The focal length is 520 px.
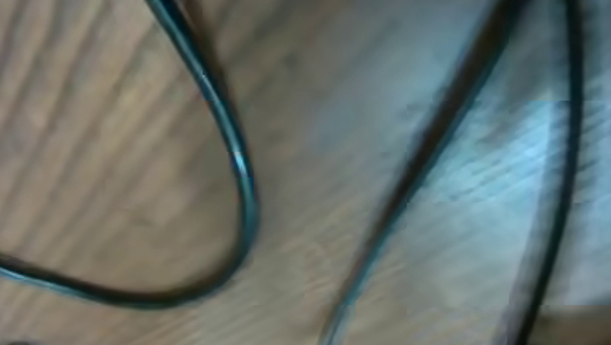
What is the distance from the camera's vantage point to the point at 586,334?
150mm

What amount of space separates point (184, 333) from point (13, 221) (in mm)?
70

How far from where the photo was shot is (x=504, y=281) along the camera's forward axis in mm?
143

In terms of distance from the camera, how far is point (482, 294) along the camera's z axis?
0.485 ft

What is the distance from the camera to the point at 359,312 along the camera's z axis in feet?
0.532

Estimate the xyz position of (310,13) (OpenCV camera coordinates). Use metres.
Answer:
(0.001, -0.033, 0.107)

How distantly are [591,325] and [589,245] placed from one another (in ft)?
0.105

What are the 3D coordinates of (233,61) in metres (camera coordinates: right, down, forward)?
(-0.016, -0.025, 0.117)

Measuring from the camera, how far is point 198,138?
0.434ft

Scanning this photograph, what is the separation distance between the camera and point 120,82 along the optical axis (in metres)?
0.126

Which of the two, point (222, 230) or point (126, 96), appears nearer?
point (126, 96)

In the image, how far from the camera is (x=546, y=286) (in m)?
0.141

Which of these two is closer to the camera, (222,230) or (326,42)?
(326,42)

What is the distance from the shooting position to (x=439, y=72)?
110 millimetres

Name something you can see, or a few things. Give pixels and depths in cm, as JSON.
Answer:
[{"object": "wood-grain table", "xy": [34, 213], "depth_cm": 16.3}]

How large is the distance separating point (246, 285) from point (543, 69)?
4.18 inches

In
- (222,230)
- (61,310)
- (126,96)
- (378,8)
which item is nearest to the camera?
(378,8)
